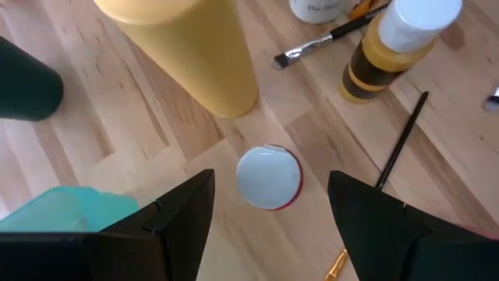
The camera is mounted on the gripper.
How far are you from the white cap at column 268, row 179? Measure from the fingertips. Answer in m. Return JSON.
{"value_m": 0.019}

